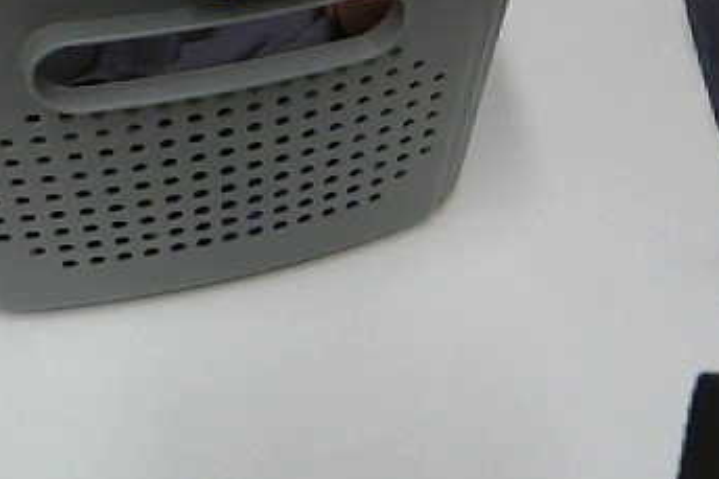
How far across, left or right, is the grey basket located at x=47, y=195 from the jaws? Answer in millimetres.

88 to the left

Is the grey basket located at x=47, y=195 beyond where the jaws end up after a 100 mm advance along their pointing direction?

Yes.

